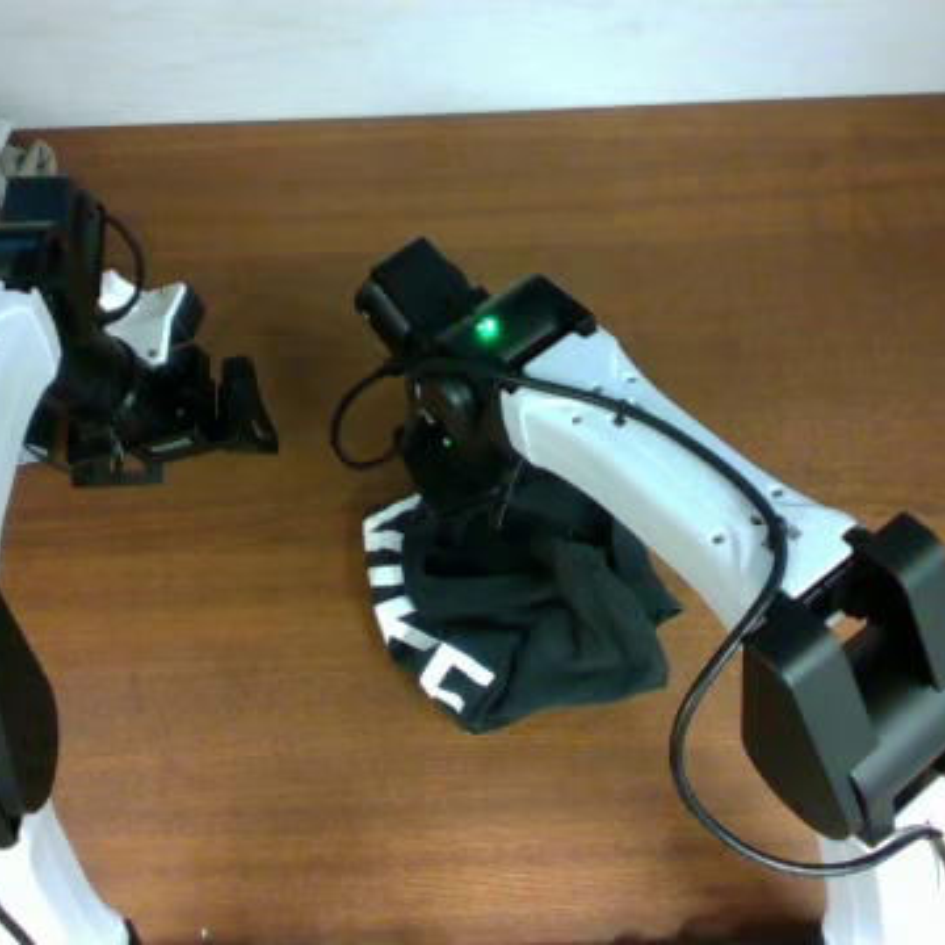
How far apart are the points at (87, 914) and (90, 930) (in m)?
0.009
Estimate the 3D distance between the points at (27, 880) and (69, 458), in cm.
30.0
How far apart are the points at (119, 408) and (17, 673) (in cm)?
26.1
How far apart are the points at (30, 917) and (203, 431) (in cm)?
29.9
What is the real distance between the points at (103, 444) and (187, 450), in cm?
5.7
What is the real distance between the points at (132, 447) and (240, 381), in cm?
8.0
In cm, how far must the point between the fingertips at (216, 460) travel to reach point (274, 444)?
5.4
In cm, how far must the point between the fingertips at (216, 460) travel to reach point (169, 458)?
8.7
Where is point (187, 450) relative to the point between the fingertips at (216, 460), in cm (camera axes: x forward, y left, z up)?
-9.5, 0.0, 0.6
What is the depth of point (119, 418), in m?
0.736
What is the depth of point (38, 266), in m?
0.600
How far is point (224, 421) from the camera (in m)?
0.765
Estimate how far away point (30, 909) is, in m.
0.577
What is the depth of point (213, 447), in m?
0.761
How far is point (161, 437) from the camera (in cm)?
75.4
